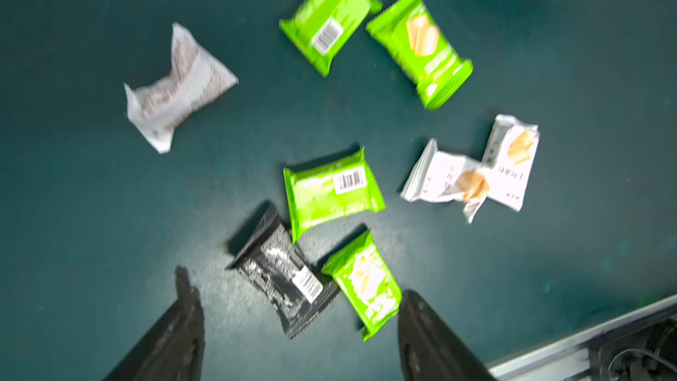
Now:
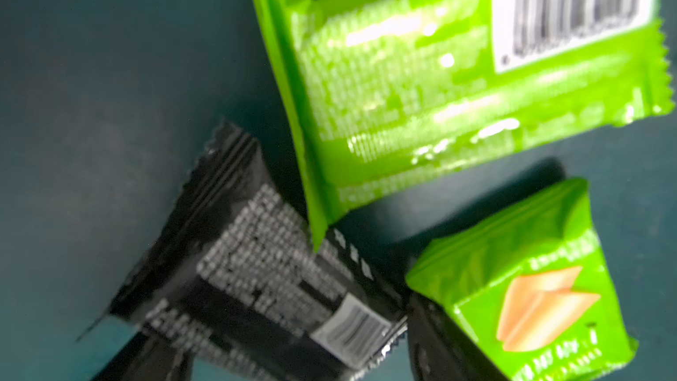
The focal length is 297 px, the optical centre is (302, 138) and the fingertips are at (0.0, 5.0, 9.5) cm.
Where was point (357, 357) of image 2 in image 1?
[307, 292]
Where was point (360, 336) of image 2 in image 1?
[308, 284]
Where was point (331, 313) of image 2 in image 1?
[299, 271]
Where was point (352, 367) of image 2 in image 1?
[305, 296]
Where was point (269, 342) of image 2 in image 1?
[279, 280]
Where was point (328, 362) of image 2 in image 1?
[298, 292]
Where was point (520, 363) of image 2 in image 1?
[365, 305]
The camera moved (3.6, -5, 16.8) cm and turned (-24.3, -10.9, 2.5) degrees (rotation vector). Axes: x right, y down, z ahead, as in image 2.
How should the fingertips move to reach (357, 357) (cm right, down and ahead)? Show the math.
Match in image 1: (307, 292)
Lens distortion: small
With the camera's turn undone = (307, 292) rotated by (24.3, 10.9, -2.5) degrees = (365, 154)
Parallax in y = 154 − 357 = -203 px
Pixels from centre = 154 − 138 = 16 px
Depth = (focal length × move down − pixels from centre × move ahead) ÷ parallax = (297 × (-5) − 16 × 16.8) ÷ (-203) = (-1485 − 268.8) ÷ (-203) = -1753.8 ÷ (-203) = 8.6 cm
Right of the camera ≈ 1.6 cm
Down from the camera ≈ 6.0 cm
From the fingertips = (right, down, depth) − fingertips = (1.6, 6.0, 8.6) − (0.0, 5.0, 9.5) = (1.6, 1.0, -0.9) cm
Between the fingers? yes
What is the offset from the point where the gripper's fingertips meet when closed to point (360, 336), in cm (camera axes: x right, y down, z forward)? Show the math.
Match in image 1: (308, 284)
Lens distortion: small
With the camera's turn undone = (308, 284) rotated by (24.3, 10.9, -2.5) degrees = (366, 147)
Parallax in y = 147 − 336 = -189 px
Pixels from centre = 147 − 138 = 9 px
Depth = (focal length × move down − pixels from centre × move ahead) ÷ parallax = (297 × (-5) − 9 × 16.8) ÷ (-189) = (-1485 − 151.2) ÷ (-189) = -1636.2 ÷ (-189) = 8.7 cm
Right of the camera ≈ 1.7 cm
Down from the camera ≈ 5.5 cm
From the fingertips = (right, down, depth) − fingertips = (1.7, 5.5, 8.7) − (0.0, 5.0, 9.5) = (1.7, 0.5, -0.8) cm
Between the fingers? yes
